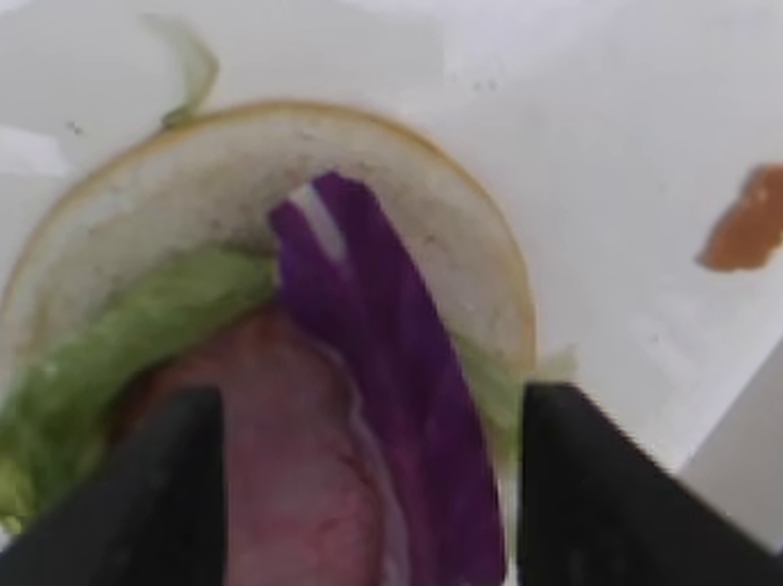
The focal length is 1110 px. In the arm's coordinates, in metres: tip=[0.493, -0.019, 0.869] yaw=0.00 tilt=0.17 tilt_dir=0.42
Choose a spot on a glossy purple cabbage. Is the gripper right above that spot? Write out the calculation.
Glossy purple cabbage: pixel (351, 286)
Spot straight below the gripper: (327, 320)
Error right in the picture ≈ 0.004 m
Error up in the picture ≈ 0.005 m
Picture right, in the arm's axes = (cos(yaw), sin(yaw)) = (cos(0.00), sin(0.00)) = (1.000, 0.000)
Picture up, in the arm's axes = (-sin(yaw), cos(yaw)) = (0.000, 1.000)
Move = error right × picture right + error up × picture up = 0.004 × (1.000, 0.000) + 0.005 × (0.000, 1.000) = (0.004, 0.005) m
New position = tip + move = (0.493, -0.019) + (0.004, 0.005) = (0.497, -0.014) m
Length of the move = √(0.004² + 0.005²) = 0.006 m
Lined up (within 0.02 m)? 0.006 < 0.02, so yes
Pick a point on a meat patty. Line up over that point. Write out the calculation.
Meat patty: pixel (302, 489)
Spot straight below the gripper: (327, 320)
Error right in the picture ≈ -0.004 m
Error up in the picture ≈ -0.028 m
Picture right, in the arm's axes = (cos(yaw), sin(yaw)) = (cos(0.00), sin(0.00)) = (1.000, 0.000)
Picture up, in the arm's axes = (-sin(yaw), cos(yaw)) = (0.000, 1.000)
Move = error right × picture right + error up × picture up = -0.004 × (1.000, 0.000) + (-0.028) × (0.000, 1.000) = (-0.004, -0.028) m
New position = tip + move = (0.493, -0.019) + (-0.004, -0.028) = (0.489, -0.047) m
Length of the move = √((-0.004)² + (-0.028)²) = 0.028 m
Lined up to begin with (within 0.02 m)? 0.028 ≥ 0.02, so no
